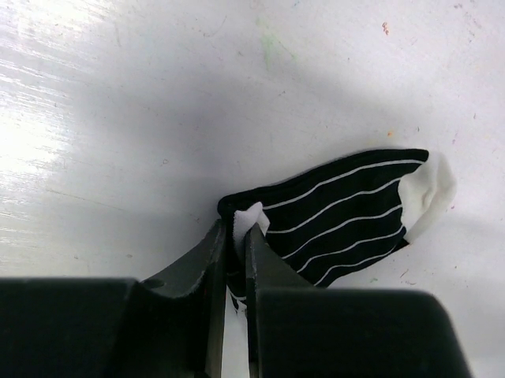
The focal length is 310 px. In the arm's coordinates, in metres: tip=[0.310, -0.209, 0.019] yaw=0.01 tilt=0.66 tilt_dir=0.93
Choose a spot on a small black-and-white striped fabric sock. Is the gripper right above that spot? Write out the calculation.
Small black-and-white striped fabric sock: pixel (337, 218)
Spot straight below the gripper: (239, 227)
Gap right in the picture ≈ 0.062 m
Gap up in the picture ≈ -0.009 m, after correcting for the viewing angle (in raw pixels, the point is above the landing spot)
Picture right, in the arm's axes = (cos(yaw), sin(yaw)) = (cos(0.01), sin(0.01)) = (1.000, 0.010)
Picture up, in the arm's axes = (-sin(yaw), cos(yaw)) = (-0.010, 1.000)
Move = gap right × picture right + gap up × picture up = 0.062 × (1.000, 0.010) + (-0.009) × (-0.010, 1.000) = (0.062, -0.008) m
Target = tip + move = (0.310, -0.209) + (0.062, -0.008) = (0.372, -0.217) m
Length of the move = √(0.062² + (-0.008)²) = 0.063 m
Lined up (within 0.02 m)? 0.063 ≥ 0.02, so no
